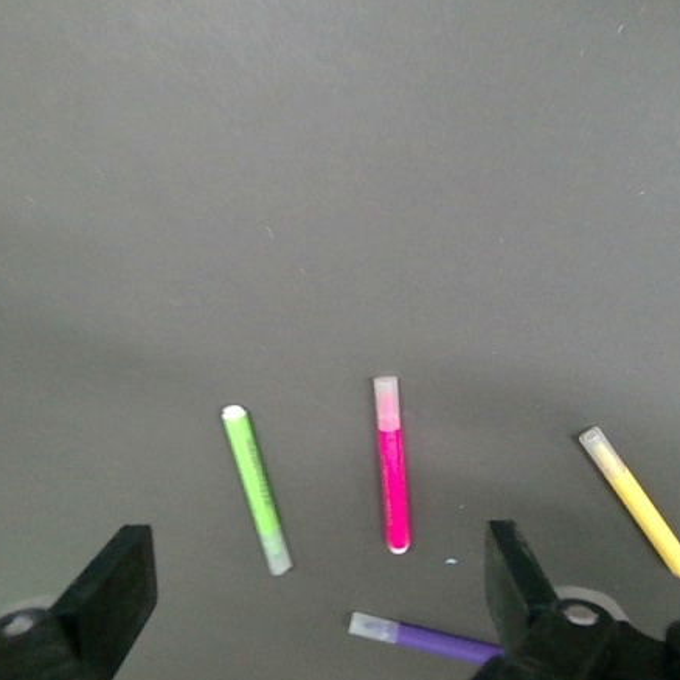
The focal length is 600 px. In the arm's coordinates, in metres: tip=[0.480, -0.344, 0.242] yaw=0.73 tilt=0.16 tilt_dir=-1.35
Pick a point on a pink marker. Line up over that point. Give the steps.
Pink marker: at (392, 471)
Going straight down, the gripper lands at: (373, 347)
Error right in the image ≈ 0.012 m
Error up in the image ≈ -0.087 m
Image right, in the arm's axes = (cos(yaw), sin(yaw)) = (cos(0.73), sin(0.73)) = (0.745, 0.667)
Image up, in the arm's axes = (-sin(yaw), cos(yaw)) = (-0.667, 0.745)
Move = error right * image right + error up * image up = 0.012 * (0.745, 0.667) + (-0.087) * (-0.667, 0.745) = (0.067, -0.057) m
New position = tip + move = (0.480, -0.344) + (0.067, -0.057) = (0.547, -0.401) m
Length of the move = sqrt(0.067^2 + (-0.057)^2) = 0.088 m
Lined up to begin with (within 0.02 m)? 0.088 >= 0.02, so no
